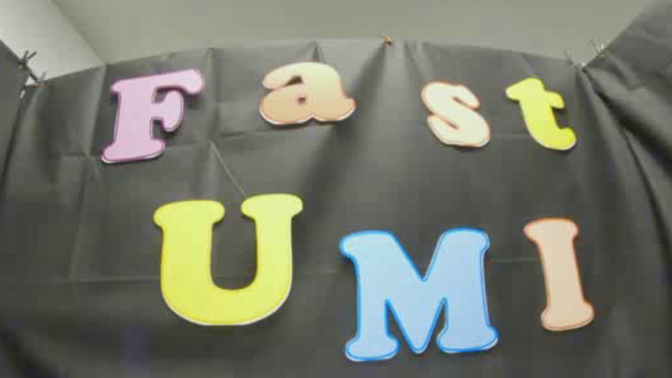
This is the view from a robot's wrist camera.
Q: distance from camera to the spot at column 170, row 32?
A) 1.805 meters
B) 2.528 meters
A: B)
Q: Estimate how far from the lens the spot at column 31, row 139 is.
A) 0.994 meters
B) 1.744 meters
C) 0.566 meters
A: A)
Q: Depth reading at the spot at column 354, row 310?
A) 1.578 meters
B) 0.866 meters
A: B)
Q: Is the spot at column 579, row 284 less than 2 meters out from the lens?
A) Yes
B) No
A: A)
